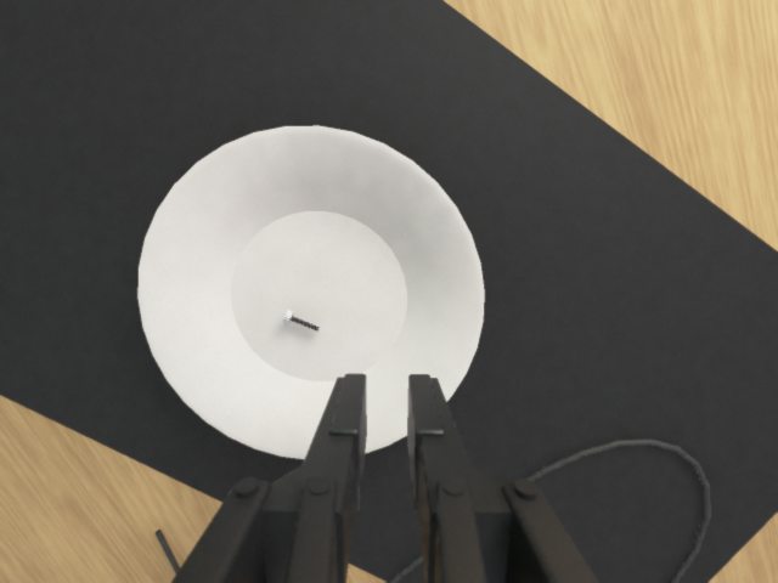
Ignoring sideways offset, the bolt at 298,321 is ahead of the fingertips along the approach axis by 5.2 centimeters.
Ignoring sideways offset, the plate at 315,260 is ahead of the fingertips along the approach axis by 5.7 centimeters.
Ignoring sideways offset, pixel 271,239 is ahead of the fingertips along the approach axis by 5.7 centimeters.
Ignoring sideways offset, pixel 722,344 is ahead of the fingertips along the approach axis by 6.6 centimeters.
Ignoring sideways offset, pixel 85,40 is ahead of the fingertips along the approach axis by 5.9 centimeters.
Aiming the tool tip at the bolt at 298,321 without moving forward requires 4.4 centimeters left and 1.7 centimeters up.
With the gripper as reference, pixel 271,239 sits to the left.
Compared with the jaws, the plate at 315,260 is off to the left.
